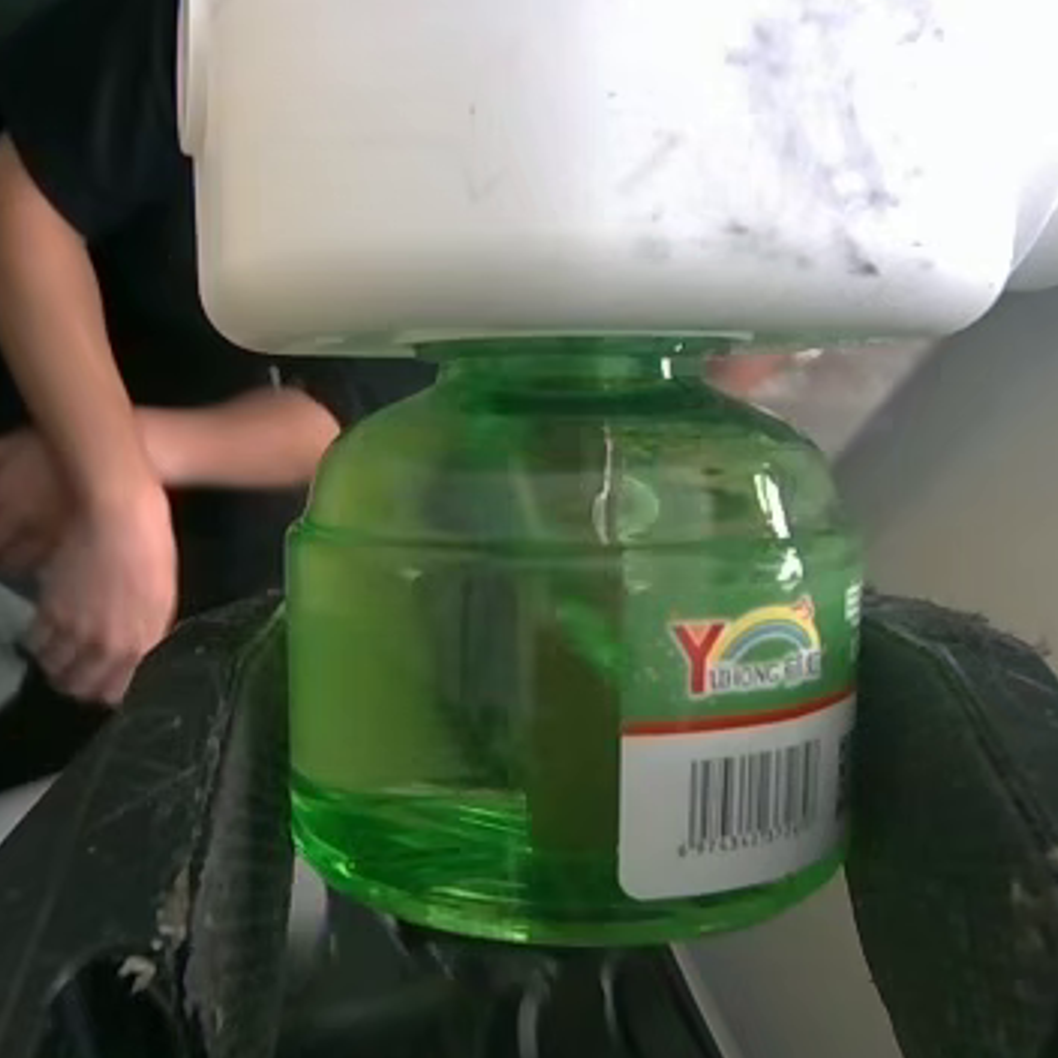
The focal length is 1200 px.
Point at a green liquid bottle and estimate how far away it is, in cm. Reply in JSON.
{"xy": [575, 575], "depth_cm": 7.3}
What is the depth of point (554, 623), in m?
0.074
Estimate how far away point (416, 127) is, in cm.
6.5
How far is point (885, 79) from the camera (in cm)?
6.5
